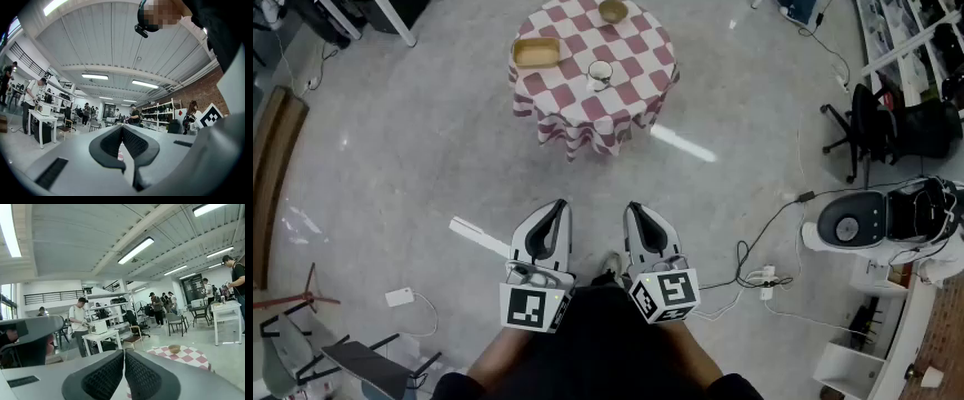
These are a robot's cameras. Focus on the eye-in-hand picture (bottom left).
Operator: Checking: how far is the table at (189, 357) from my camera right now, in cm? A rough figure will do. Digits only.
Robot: 61
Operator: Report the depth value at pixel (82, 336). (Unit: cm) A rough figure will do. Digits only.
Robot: 226
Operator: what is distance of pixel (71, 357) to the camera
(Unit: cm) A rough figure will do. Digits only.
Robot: 249
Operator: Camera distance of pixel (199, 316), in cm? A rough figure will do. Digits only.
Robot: 280
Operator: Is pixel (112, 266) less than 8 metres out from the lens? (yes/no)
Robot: yes
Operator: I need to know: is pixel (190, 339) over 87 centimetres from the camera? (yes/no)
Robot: yes
